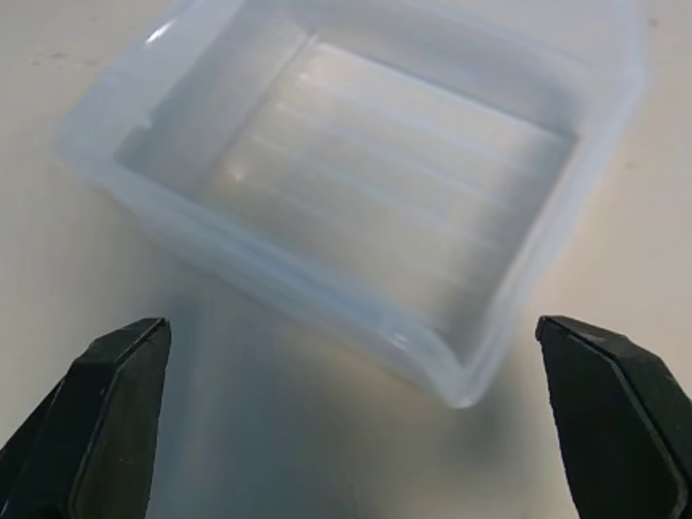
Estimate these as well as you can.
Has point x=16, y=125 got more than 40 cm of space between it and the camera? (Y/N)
N.

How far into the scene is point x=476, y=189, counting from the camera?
Roughly 18.7 cm.

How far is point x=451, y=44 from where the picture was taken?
Roughly 20.2 cm.

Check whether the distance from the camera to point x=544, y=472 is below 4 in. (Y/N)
N.

